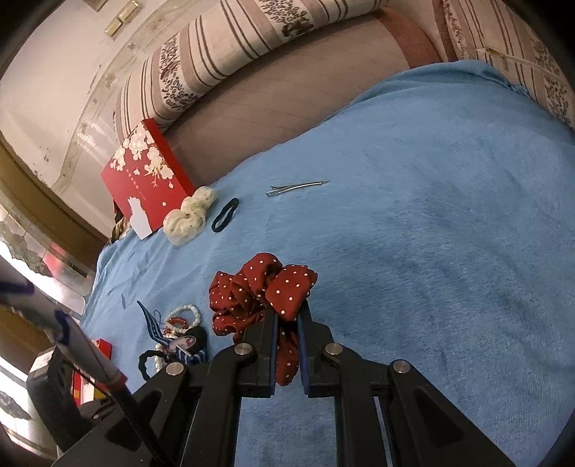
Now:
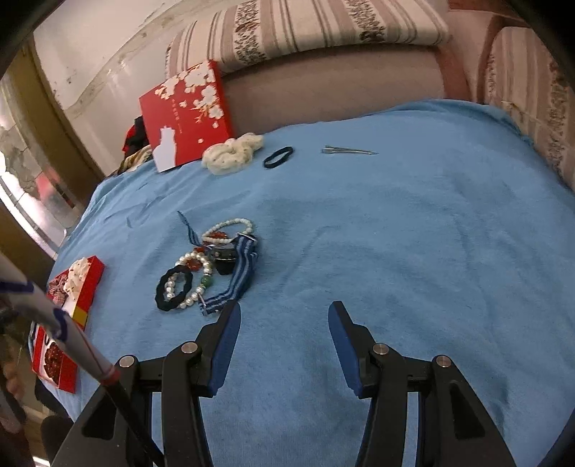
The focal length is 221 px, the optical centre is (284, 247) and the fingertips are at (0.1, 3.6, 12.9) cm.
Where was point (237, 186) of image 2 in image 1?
[193, 259]
